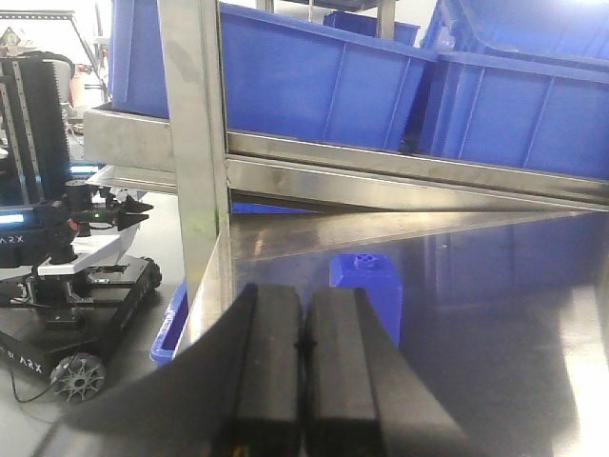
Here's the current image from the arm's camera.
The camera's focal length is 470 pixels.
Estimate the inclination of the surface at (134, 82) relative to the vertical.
0 degrees
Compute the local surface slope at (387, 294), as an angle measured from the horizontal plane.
85 degrees
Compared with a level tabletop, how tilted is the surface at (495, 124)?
89 degrees
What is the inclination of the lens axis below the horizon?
23 degrees
